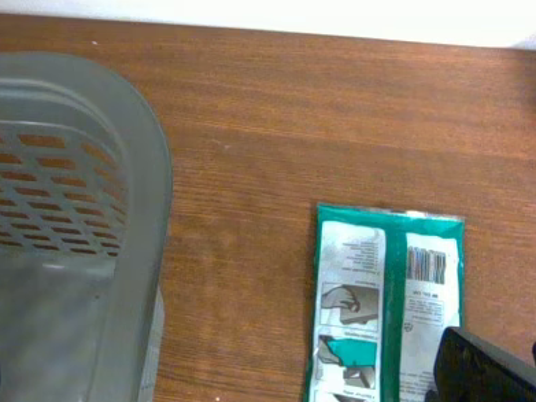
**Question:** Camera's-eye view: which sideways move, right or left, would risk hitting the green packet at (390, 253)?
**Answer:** right

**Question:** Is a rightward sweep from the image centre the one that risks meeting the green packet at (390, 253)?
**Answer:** yes

